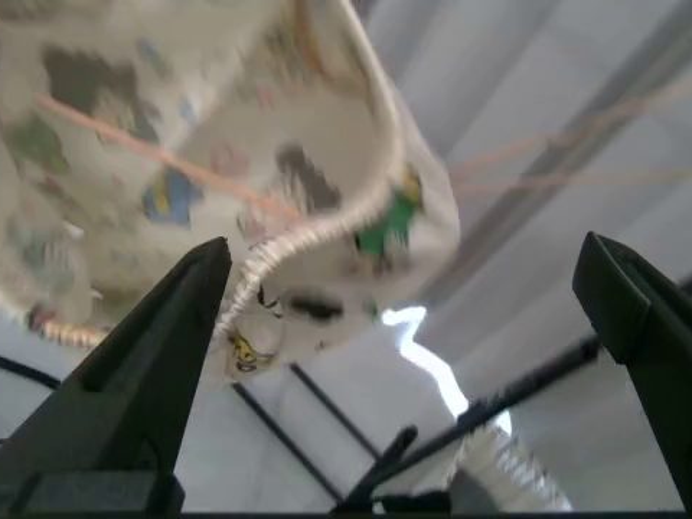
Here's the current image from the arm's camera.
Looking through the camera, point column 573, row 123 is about 34.2 in away.
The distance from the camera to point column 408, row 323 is 53.2 in.
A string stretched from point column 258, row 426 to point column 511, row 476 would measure 22.5 in.
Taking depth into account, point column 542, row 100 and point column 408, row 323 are 27.9 in apart.
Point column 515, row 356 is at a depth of 44.5 in.
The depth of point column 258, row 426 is 43.2 in.
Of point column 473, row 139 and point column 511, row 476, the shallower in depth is point column 511, row 476.
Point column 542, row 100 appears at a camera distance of 34.9 in.
